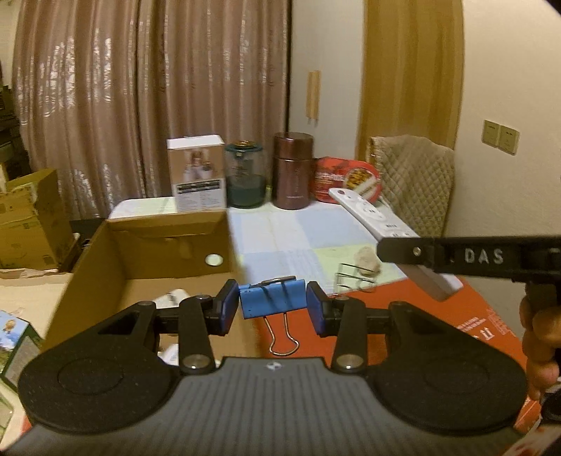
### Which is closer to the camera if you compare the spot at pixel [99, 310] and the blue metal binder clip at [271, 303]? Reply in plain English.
Comparing how far the spot at pixel [99, 310] and the blue metal binder clip at [271, 303] are from the camera, the nearer is the blue metal binder clip at [271, 303].

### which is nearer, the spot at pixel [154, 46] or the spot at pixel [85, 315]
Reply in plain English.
In the comparison between the spot at pixel [154, 46] and the spot at pixel [85, 315], the closer to the camera is the spot at pixel [85, 315].

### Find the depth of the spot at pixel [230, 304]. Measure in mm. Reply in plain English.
From the viewpoint of this photo, the spot at pixel [230, 304] is 121mm away.

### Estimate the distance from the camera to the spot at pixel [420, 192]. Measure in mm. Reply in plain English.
The distance from the camera to the spot at pixel [420, 192] comes out to 864mm.

